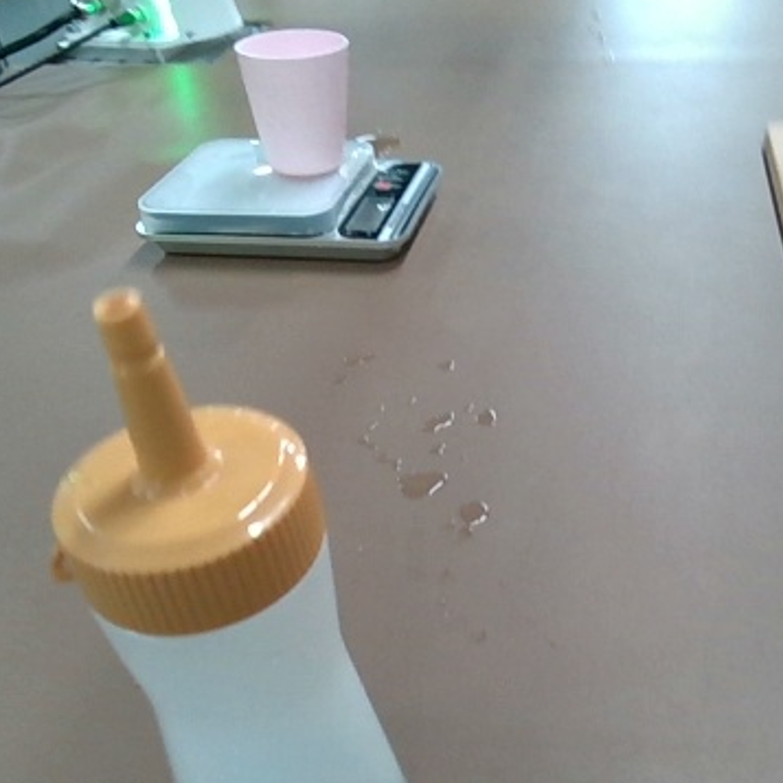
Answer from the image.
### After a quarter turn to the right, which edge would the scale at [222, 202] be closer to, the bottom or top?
top

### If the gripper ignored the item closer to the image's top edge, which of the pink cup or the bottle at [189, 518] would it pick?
the bottle

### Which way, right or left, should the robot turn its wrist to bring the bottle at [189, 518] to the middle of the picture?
left

